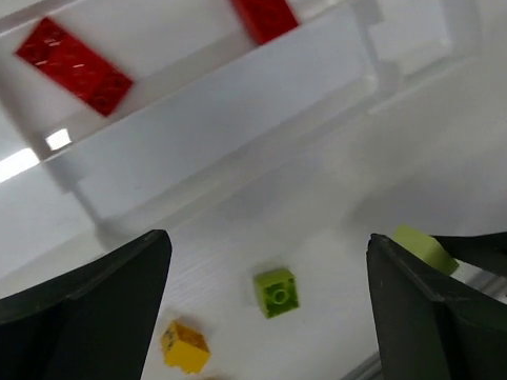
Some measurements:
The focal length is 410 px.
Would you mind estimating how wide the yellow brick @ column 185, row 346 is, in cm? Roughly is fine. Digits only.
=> 4
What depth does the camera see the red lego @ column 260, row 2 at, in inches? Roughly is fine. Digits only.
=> 11
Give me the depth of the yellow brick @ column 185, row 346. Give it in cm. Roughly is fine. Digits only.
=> 32
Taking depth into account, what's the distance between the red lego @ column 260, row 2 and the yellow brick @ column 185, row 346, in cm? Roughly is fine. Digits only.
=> 26
